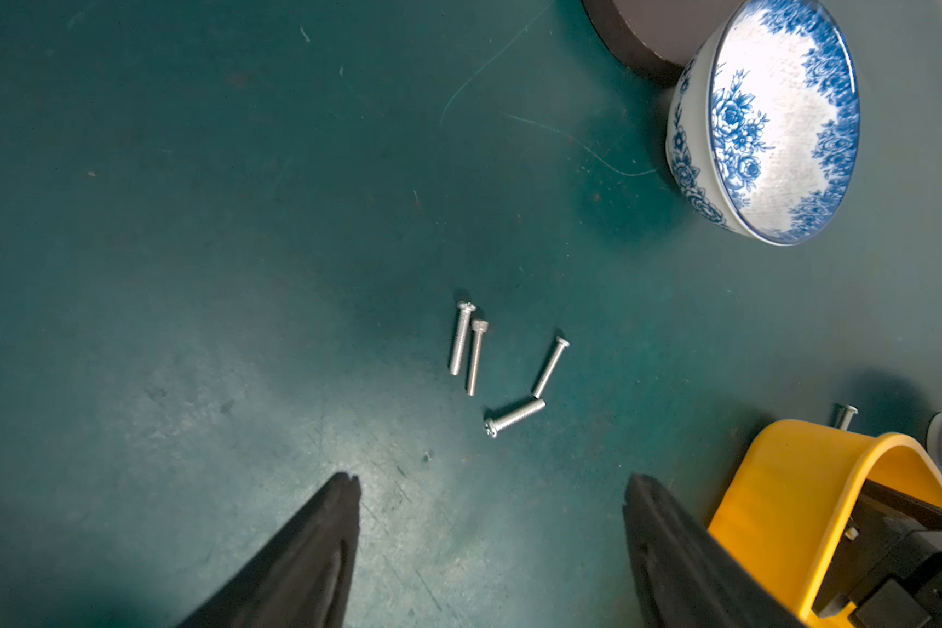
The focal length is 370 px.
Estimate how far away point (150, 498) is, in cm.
13.8
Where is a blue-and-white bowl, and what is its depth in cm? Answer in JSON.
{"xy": [763, 122], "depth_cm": 22.6}
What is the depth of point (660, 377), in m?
0.226
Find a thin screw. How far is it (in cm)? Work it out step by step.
Position in the image: (493, 426)
Endpoints: (486, 431), (540, 399)
Size in pixels = √((540 - 486)² + (431 - 399)²) = 63 px
Actual size ≈ 3.3 cm
Distance = focal length · actual size / size in pixels = 370 · 3.3 / 63 = 19.4 cm
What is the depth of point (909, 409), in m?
0.329
